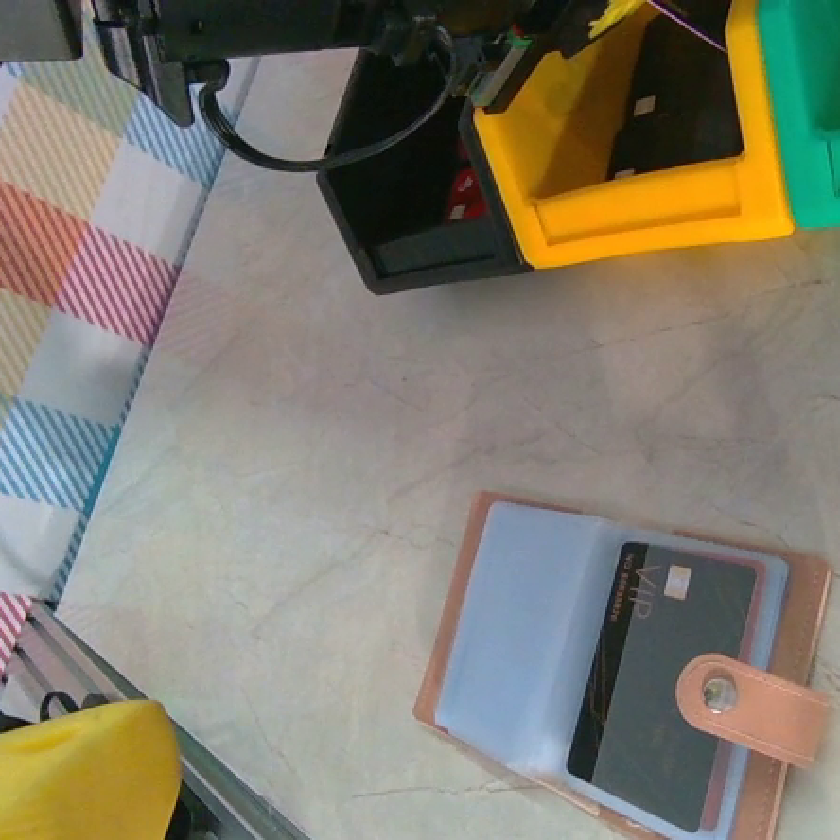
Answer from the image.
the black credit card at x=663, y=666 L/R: right
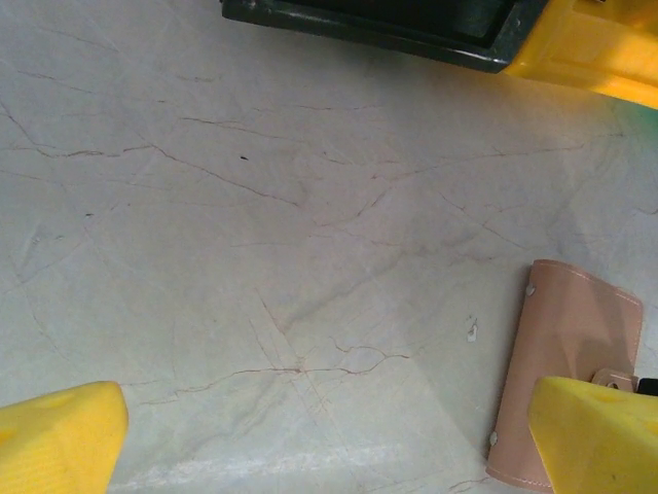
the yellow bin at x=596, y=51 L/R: right
